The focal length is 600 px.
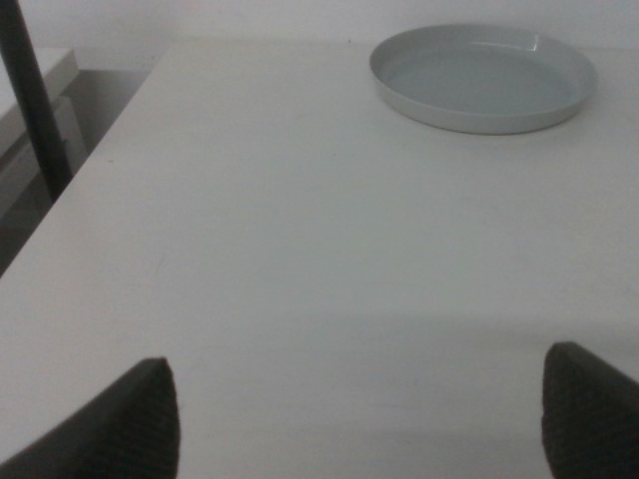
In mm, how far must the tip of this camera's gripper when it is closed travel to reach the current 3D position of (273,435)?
147

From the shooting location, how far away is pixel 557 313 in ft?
0.98

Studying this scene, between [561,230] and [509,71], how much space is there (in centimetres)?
23.0

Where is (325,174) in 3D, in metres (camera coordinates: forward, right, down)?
(0.414, 0.004, -0.044)

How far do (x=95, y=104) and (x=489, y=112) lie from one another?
432mm

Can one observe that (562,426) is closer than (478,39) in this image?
Yes

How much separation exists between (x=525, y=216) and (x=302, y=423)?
0.646 ft

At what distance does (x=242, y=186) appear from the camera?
405 mm

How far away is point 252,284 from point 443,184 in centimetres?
15.2

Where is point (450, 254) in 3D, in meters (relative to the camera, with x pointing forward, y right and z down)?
(0.341, 0.075, 0.009)

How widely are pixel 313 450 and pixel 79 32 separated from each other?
54.0 cm

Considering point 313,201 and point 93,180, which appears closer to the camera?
point 313,201

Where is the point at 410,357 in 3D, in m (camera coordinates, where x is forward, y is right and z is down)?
(0.282, 0.043, 0.056)

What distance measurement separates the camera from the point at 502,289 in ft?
1.03

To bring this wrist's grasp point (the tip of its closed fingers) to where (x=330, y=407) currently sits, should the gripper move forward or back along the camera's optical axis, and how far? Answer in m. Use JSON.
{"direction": "forward", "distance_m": 0.143}

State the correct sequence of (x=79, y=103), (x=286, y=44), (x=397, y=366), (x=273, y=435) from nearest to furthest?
(x=273, y=435) → (x=397, y=366) → (x=286, y=44) → (x=79, y=103)

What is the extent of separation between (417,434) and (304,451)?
0.05m

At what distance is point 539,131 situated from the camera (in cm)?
45.1

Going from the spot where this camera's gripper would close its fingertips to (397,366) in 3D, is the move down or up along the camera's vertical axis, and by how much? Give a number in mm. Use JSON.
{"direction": "down", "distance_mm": 30}

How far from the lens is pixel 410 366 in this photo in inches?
10.91

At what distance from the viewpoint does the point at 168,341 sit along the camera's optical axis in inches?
11.76

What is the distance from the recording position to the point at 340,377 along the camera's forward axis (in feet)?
0.90

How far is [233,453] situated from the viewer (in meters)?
0.25

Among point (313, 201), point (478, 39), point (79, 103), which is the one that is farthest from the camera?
point (79, 103)

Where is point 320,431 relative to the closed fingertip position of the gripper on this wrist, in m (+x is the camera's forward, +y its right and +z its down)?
(0.134, -0.010, 0.051)

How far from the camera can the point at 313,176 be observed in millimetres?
413
